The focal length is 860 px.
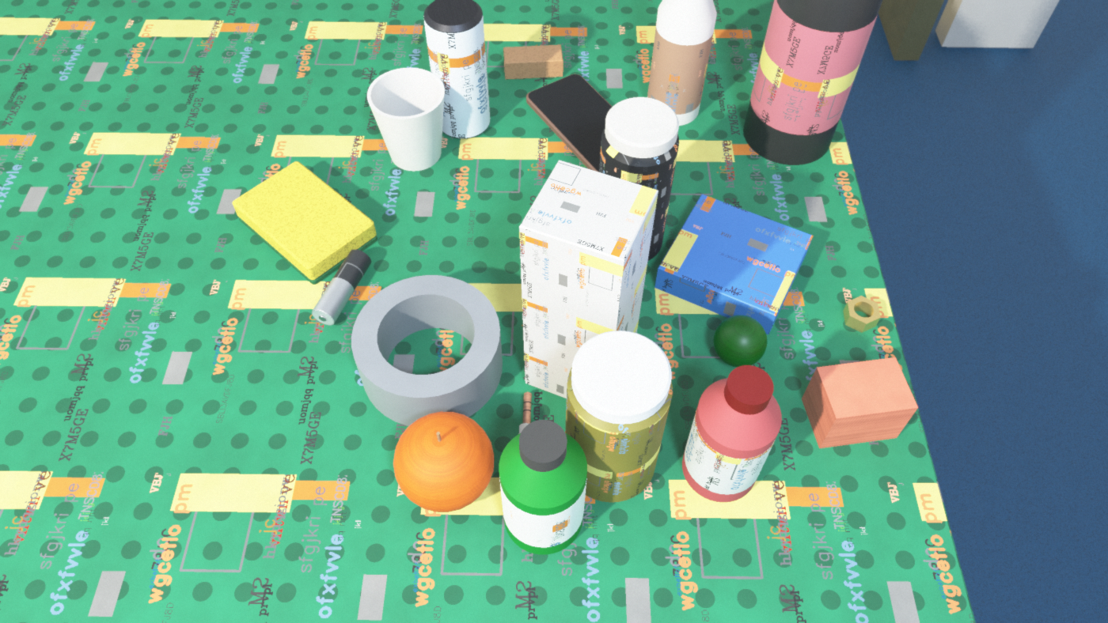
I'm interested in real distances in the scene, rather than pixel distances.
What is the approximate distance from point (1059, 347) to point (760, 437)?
53.83 inches

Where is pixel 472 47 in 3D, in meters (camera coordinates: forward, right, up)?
(0.781, -0.074, 0.239)

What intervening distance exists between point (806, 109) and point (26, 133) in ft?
2.52

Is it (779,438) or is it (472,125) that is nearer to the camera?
(779,438)

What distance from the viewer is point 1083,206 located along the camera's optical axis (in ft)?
6.13

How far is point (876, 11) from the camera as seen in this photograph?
0.73m

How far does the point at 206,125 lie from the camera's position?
878 mm

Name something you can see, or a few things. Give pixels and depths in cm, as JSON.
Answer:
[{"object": "ball", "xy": [740, 341], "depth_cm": 68.2}, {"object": "can", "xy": [459, 64], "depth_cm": 78.9}]

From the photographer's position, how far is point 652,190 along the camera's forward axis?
564 mm

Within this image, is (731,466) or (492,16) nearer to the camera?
(731,466)

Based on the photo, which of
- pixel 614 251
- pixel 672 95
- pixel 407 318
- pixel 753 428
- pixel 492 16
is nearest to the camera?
pixel 614 251

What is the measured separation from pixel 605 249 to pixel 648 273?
0.24m

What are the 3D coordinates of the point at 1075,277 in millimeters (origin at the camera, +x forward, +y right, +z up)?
(1757, 1063, 70)

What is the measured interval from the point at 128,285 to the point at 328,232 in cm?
18.1

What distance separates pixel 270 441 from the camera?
67.1 centimetres

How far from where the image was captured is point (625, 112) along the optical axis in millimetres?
676

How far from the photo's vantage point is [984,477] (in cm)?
149.7

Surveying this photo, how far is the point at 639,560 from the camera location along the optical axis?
2.029 feet
